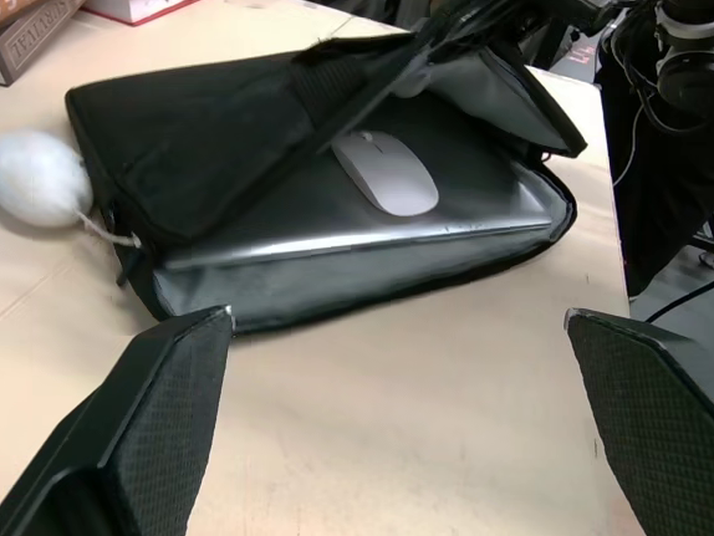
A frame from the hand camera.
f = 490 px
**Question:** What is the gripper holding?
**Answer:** Nothing; its jaws are open and empty.

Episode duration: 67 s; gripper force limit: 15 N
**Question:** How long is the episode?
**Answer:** The episode is 67 seconds long.

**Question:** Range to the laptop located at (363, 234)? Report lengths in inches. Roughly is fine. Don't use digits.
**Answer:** twelve inches

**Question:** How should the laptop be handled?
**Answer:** Gently, keeping it flat and supported.

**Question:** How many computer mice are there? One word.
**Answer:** One

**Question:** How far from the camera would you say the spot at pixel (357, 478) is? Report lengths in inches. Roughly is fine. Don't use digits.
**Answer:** nine inches

